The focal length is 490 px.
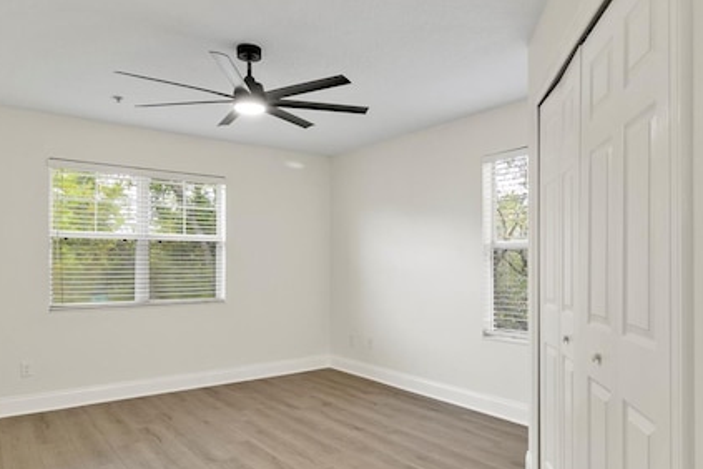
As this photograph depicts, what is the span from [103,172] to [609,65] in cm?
454

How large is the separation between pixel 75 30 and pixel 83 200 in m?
2.14

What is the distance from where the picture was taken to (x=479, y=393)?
13.7ft

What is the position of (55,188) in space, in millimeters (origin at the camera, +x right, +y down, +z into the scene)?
(-2675, -398, 4604)

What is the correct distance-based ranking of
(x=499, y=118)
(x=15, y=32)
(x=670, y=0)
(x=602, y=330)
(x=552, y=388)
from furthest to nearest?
(x=499, y=118) → (x=15, y=32) → (x=552, y=388) → (x=602, y=330) → (x=670, y=0)

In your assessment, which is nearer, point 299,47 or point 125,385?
point 299,47

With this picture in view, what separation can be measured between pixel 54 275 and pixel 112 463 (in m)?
2.11

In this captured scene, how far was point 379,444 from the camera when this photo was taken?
3.37m

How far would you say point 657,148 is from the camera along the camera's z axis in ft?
3.99

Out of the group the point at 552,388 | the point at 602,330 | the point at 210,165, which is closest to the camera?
the point at 602,330

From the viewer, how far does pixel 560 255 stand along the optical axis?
7.21ft

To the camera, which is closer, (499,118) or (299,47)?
(299,47)

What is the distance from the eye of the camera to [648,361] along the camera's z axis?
122 centimetres

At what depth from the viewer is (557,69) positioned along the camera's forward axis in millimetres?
2255

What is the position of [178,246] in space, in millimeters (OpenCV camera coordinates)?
(-1810, 148, 5232)

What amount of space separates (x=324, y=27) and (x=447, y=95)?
1.42 metres

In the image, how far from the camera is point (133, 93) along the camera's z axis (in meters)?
4.01

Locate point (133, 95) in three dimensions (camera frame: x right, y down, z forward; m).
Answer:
(-1.71, -1.08, 4.05)

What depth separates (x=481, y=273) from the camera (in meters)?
4.30

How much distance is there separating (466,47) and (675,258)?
236cm

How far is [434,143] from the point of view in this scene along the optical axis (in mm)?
4881

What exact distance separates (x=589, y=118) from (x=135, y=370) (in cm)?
463
